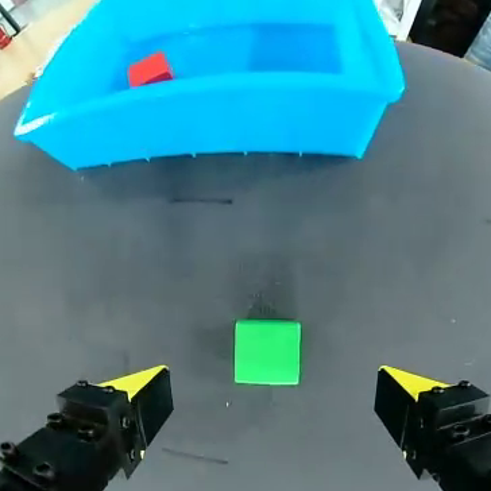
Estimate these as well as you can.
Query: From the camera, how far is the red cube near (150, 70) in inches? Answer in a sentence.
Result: Relative to the camera, the red cube near (150, 70) sits at a depth of 5.6 in.
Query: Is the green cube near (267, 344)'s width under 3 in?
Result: yes
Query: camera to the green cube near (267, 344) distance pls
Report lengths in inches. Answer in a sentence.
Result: In camera coordinates, the green cube near (267, 344) has a depth of 4.8 in.
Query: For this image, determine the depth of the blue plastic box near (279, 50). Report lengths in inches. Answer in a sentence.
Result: The camera is separated from the blue plastic box near (279, 50) by 6.9 in.
